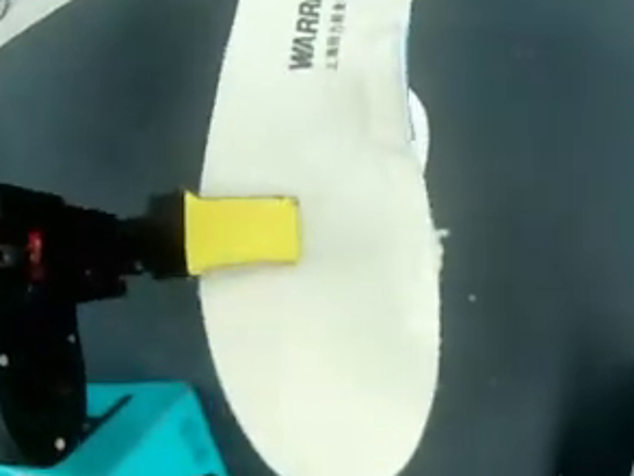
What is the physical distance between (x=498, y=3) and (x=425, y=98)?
9.0 centimetres

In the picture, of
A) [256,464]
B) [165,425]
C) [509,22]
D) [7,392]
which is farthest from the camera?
[256,464]

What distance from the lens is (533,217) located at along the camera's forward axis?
0.964ft

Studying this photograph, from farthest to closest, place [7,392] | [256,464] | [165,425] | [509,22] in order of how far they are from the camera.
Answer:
[256,464] > [165,425] > [509,22] > [7,392]

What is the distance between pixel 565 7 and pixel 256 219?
273 mm

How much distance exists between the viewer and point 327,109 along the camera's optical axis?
0.16 meters

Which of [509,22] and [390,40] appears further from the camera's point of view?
[509,22]

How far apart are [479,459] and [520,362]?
3.87 inches

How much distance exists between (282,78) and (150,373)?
338mm

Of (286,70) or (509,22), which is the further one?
(509,22)

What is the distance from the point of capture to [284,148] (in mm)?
158

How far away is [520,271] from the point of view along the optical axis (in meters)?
0.30

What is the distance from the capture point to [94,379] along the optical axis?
431 mm

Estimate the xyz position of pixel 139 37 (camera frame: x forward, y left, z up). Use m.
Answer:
(0.349, 0.156, 0.177)

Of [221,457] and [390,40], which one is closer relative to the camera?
[390,40]

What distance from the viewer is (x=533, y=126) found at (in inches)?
11.15

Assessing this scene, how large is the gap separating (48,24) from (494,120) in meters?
0.43

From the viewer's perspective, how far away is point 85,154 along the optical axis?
0.38 metres

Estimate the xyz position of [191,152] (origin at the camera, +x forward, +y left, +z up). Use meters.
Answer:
(0.353, 0.100, 0.070)

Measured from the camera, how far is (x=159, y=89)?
1.152 ft

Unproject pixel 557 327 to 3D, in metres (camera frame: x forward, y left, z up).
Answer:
(0.301, -0.177, -0.062)

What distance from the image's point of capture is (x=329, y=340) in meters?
0.15

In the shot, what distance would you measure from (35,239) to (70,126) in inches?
11.95
